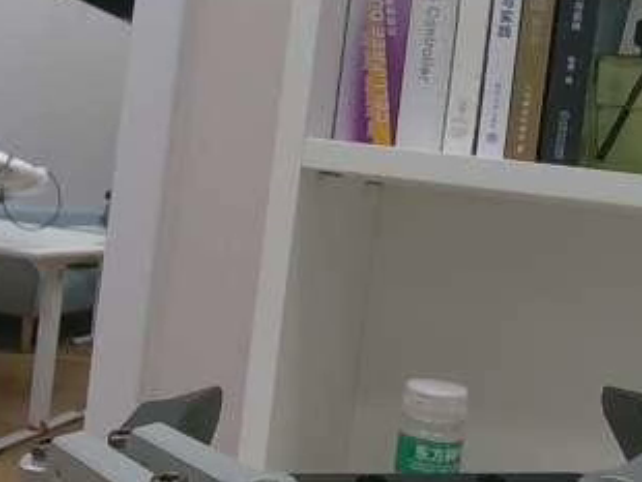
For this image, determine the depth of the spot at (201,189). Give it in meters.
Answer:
0.775 meters
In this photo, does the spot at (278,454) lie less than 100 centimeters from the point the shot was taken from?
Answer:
yes
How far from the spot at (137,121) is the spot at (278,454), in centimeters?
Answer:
38.6 centimeters
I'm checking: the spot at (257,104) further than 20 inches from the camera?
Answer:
yes
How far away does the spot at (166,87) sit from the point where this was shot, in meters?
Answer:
0.766 meters
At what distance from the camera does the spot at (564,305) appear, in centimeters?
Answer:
67.9 centimeters
